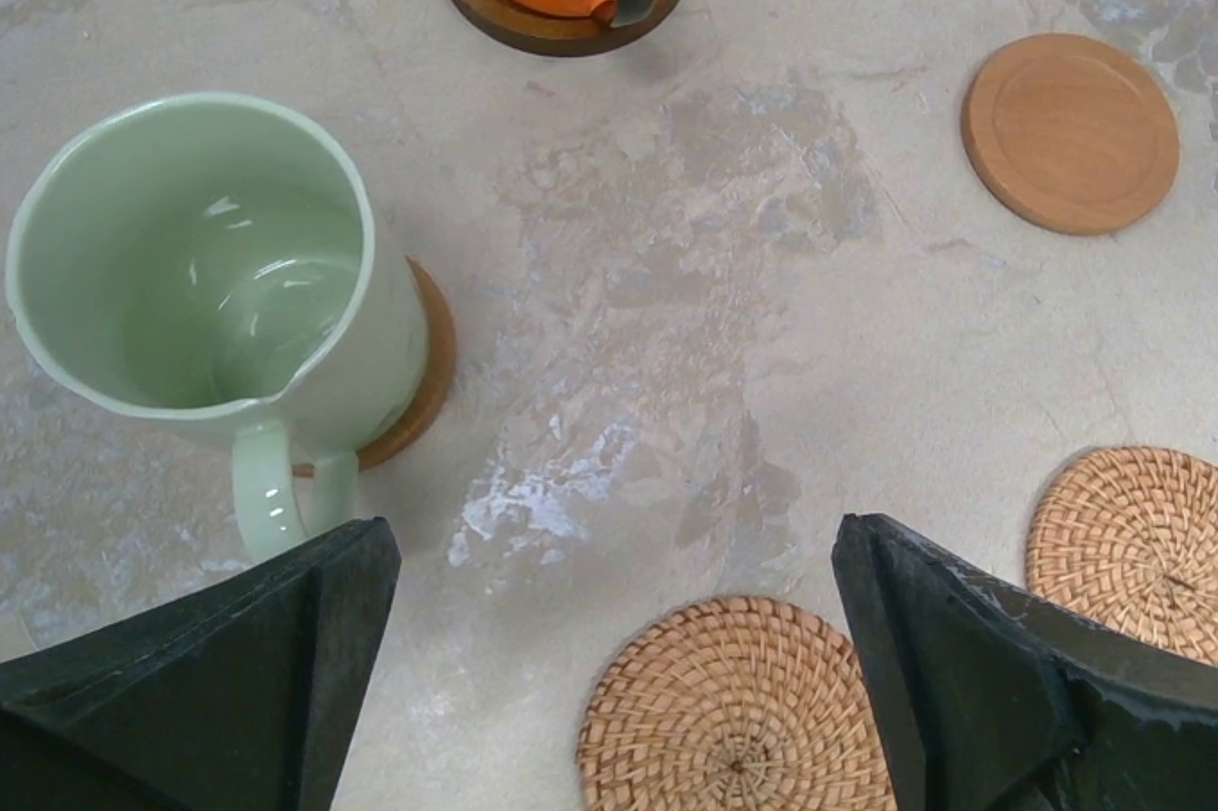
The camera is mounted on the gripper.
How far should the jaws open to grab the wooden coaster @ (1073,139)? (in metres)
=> 0.090 m or so.
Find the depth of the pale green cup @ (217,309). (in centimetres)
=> The camera is 26.1 cm from the pale green cup @ (217,309).
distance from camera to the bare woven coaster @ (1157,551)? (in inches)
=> 10.9 in, roughly.
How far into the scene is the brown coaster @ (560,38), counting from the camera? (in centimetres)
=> About 30.5 cm from the camera.
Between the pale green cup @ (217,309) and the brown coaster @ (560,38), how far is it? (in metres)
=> They're about 0.165 m apart.
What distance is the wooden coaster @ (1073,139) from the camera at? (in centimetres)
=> Looks like 31.3 cm.
